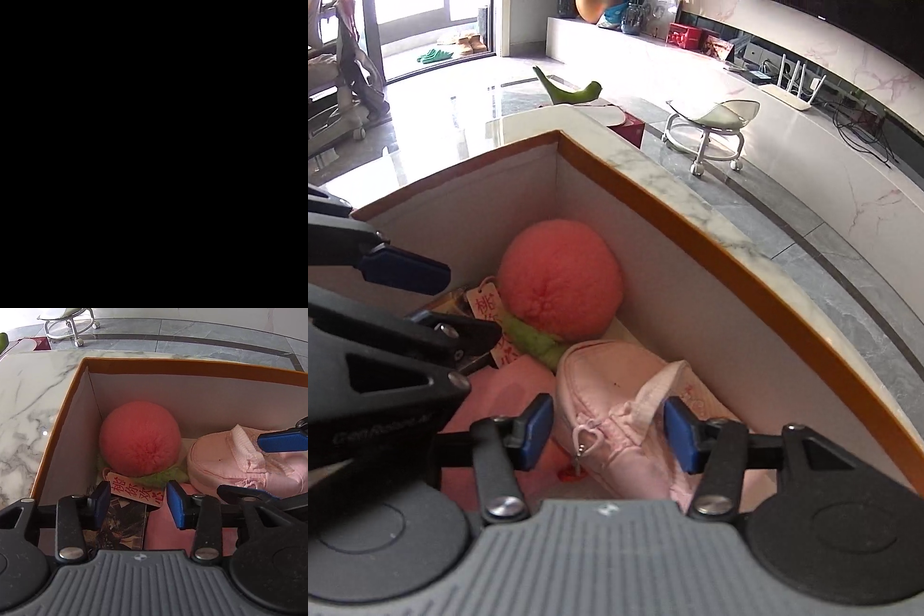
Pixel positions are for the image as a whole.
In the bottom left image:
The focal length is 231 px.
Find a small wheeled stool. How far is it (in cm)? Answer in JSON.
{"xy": [68, 315], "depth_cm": 101.1}
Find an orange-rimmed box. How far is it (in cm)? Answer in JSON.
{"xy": [200, 371], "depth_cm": 18.5}
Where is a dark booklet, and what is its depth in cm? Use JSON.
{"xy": [120, 525], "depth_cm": 19.1}
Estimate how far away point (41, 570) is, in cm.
5.1
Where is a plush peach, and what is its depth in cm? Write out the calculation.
Location: (139, 441)
Edges: (99, 449), (179, 427)
Apparent span = √((179 − 99)² + (449 − 427)²) = 83 px
Real span ≈ 7.5 cm
Depth = focal length × real span / apparent span = 231 × 7.5 / 83 = 20.9 cm
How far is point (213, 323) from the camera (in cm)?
120.9
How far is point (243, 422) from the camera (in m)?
0.227
